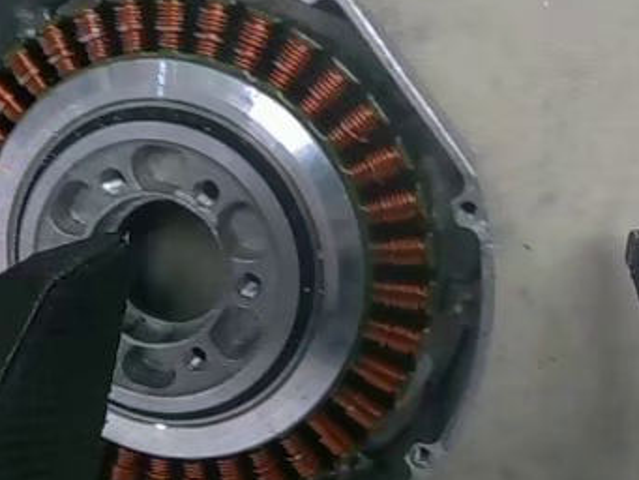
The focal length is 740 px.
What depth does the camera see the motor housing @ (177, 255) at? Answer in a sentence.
Its depth is about 112 mm.
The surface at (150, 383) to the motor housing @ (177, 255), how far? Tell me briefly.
About 19 mm, straight-line.
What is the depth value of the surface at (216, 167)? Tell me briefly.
Around 100 mm.
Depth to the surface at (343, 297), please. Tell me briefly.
About 101 mm from the camera.
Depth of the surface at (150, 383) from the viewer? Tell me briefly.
Maybe 109 mm.
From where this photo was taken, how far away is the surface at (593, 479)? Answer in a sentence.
I'd say 111 mm.
